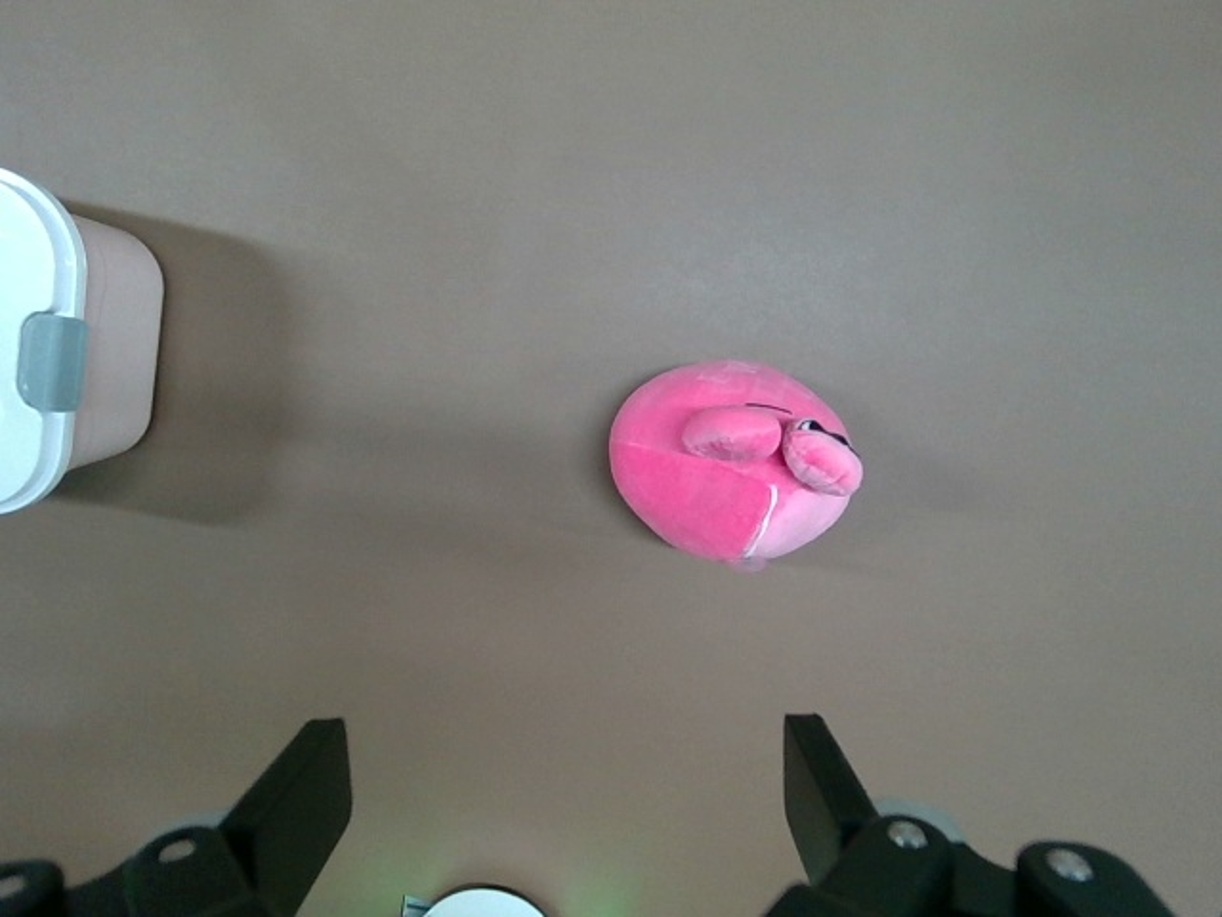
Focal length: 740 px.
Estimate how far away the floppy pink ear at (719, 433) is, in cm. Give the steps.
Real size ≈ 6.2 cm
Edge pixels: (682, 433), (781, 433)
Size in pixels = 781 − 682 = 99 px
Distance from the camera = focal length × real size ÷ size in pixels = 740 × 6.2 ÷ 99 = 46.3 cm
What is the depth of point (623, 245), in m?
0.62
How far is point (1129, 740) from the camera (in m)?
0.67
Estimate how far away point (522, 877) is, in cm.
71.4
